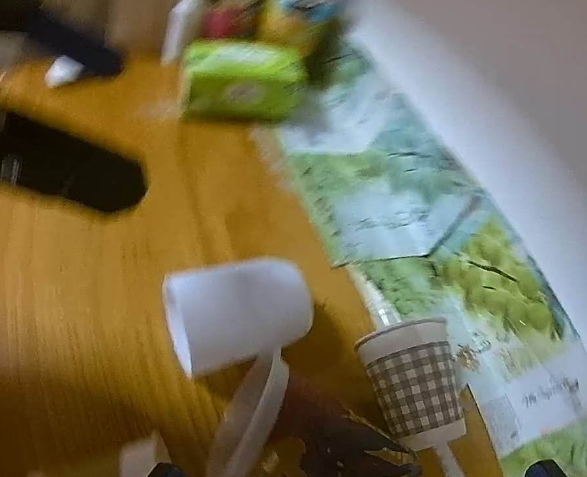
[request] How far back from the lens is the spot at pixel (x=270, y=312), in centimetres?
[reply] I'd estimate 25.4 centimetres.
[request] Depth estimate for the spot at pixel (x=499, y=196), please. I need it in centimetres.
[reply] Maybe 31.3 centimetres.
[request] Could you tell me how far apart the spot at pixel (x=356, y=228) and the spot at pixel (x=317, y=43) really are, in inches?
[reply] Straight line: 11.7 inches.
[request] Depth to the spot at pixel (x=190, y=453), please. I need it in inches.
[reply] About 8.9 inches from the camera.
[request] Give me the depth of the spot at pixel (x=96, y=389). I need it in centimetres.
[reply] It's about 23.6 centimetres away.
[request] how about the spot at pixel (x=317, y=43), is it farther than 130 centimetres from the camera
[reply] No
